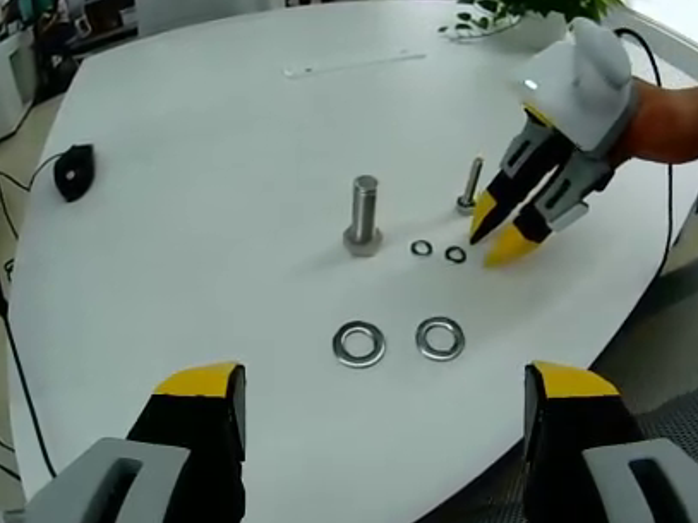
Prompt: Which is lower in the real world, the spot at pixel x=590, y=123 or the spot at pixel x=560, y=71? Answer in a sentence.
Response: It's the spot at pixel x=590, y=123.

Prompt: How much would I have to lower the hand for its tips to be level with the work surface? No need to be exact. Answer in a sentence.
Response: I'd estimate 0.11 metres.

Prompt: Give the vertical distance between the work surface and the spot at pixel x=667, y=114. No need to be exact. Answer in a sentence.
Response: It's 0.17 metres up.

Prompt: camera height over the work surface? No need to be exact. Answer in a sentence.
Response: The camera is at 0.24 metres.

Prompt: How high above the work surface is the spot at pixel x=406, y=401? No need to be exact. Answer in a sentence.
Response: Its height is 0.00 metres.

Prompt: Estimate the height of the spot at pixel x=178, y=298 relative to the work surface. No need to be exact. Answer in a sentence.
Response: It's 0.00 metres up.

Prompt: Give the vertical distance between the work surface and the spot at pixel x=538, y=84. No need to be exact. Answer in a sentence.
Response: It's 0.16 metres up.

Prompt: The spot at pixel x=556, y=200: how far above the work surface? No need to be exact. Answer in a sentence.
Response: It's 0.08 metres up.

